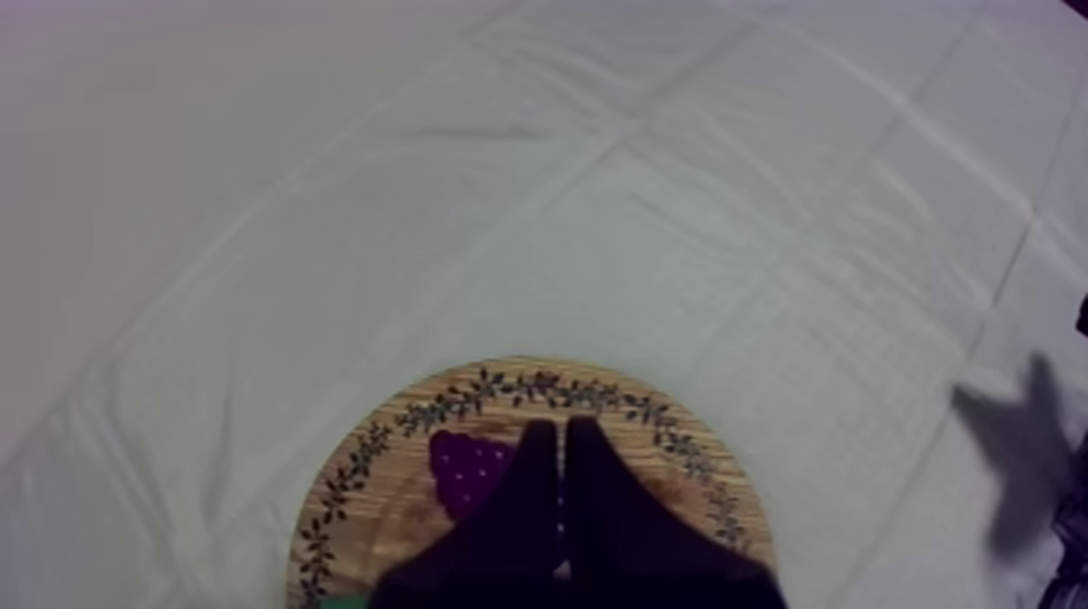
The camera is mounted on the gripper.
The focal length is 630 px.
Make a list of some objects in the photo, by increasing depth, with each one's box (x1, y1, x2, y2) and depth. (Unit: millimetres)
purple toy grapes: [429, 431, 513, 522]; 374 mm
round wooden plate: [287, 358, 774, 609]; 400 mm

